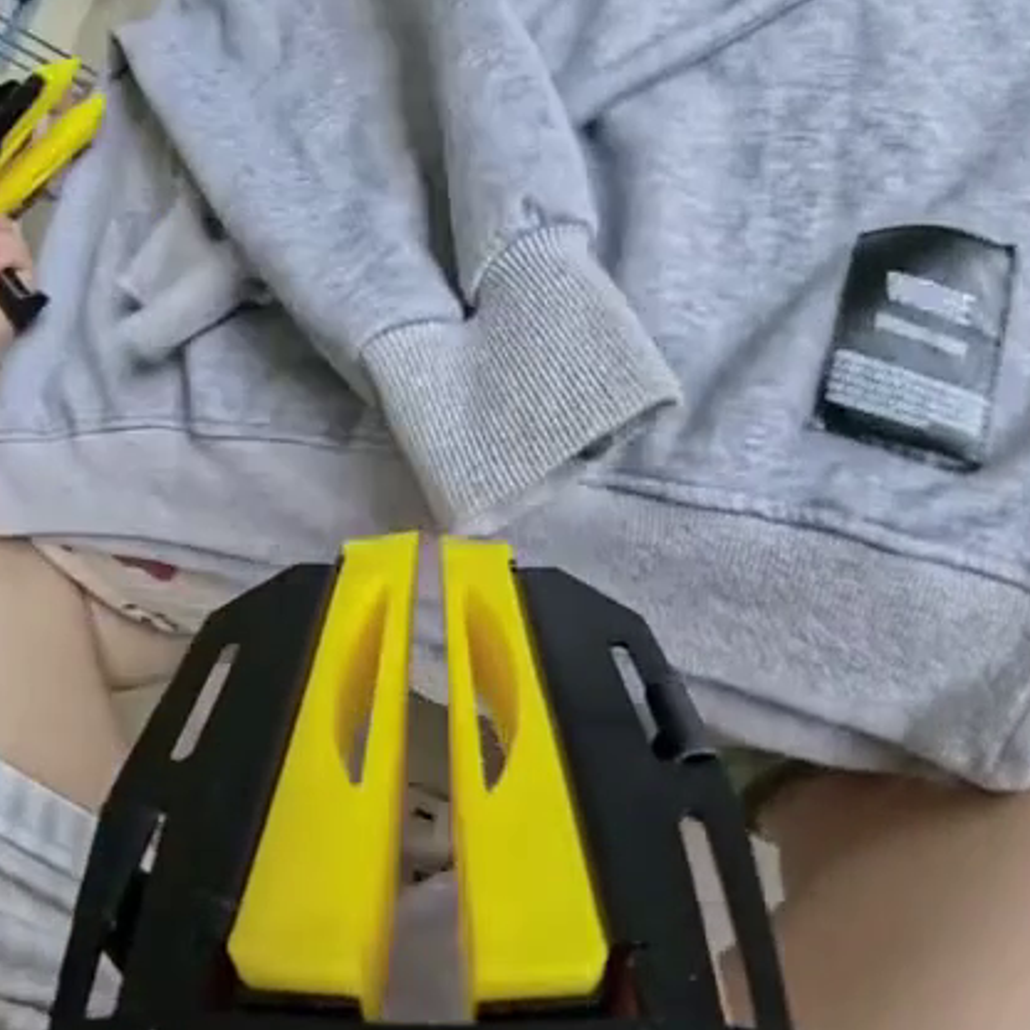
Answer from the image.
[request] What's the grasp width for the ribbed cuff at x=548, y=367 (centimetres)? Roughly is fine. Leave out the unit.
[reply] 10
